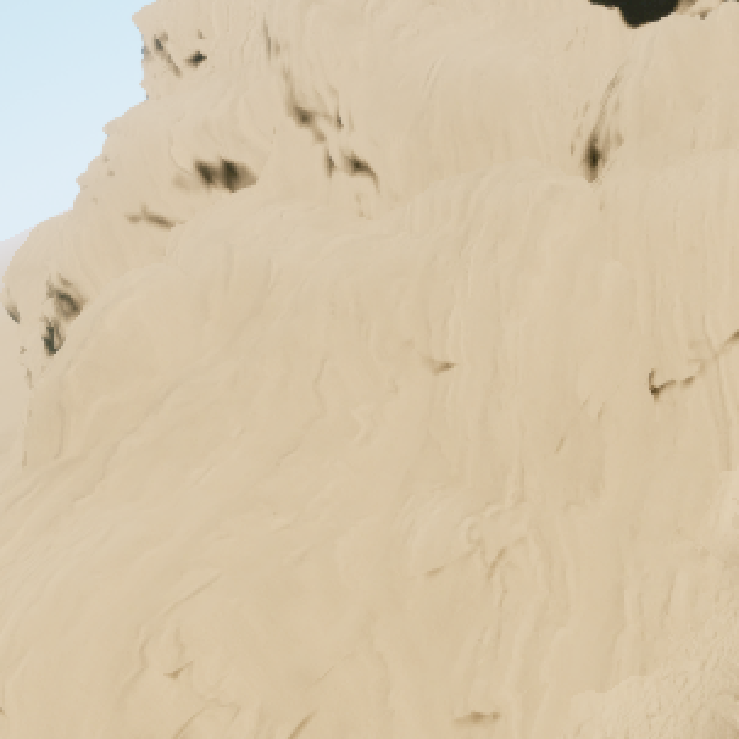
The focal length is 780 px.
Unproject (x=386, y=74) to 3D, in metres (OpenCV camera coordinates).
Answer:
(1.03, -15.39, 40.39)

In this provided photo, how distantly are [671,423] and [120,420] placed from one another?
67.1 ft

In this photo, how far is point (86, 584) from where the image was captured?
22589 mm

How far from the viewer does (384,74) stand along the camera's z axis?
4047 cm

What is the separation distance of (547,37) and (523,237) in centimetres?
2058

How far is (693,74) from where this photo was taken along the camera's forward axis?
35907 mm

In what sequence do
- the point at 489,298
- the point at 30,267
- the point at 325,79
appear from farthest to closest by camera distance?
the point at 30,267 > the point at 325,79 > the point at 489,298

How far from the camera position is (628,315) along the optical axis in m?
28.0

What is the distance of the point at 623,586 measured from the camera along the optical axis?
25.3m

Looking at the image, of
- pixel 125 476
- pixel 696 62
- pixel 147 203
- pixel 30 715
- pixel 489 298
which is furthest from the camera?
pixel 147 203

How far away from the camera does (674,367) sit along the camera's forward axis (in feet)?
95.4

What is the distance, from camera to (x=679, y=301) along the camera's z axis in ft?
94.5

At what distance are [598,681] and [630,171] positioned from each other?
20720 mm

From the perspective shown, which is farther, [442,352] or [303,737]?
[442,352]

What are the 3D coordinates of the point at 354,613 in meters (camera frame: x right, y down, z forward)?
(-0.31, 7.34, 24.21)

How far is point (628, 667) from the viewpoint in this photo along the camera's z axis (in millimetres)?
24145

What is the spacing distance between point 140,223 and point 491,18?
2379 cm

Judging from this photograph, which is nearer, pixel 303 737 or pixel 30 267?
pixel 303 737

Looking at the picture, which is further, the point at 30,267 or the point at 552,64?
the point at 30,267

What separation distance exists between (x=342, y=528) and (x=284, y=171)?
24.2 metres

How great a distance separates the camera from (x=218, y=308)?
3114 centimetres

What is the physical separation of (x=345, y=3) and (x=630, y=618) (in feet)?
119

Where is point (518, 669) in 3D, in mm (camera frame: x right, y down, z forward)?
(4747, 9368, 24344)
